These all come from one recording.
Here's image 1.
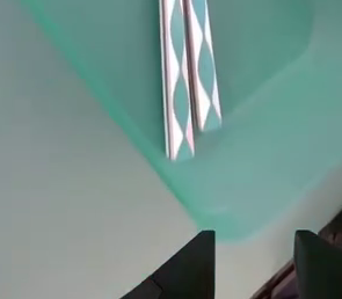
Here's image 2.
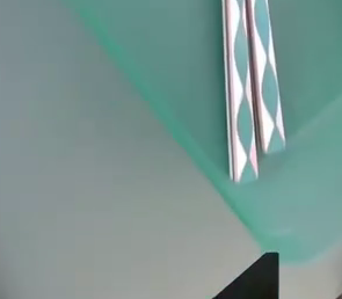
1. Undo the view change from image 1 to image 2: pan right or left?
Right
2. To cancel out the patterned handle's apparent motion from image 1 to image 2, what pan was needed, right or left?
Right
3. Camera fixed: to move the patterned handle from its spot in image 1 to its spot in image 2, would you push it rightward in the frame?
Yes
